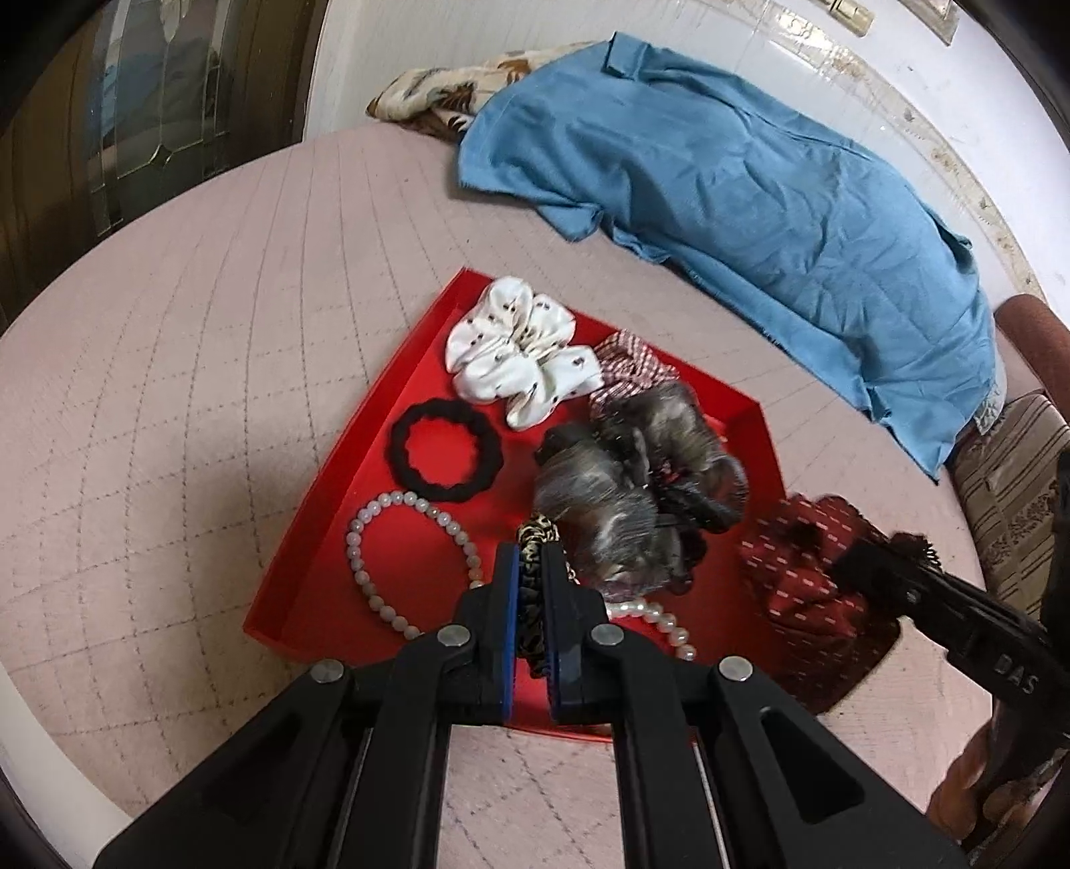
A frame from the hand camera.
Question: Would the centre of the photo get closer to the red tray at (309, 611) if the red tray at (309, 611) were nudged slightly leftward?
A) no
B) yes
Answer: A) no

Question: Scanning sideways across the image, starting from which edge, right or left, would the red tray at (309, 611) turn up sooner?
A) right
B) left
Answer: B) left

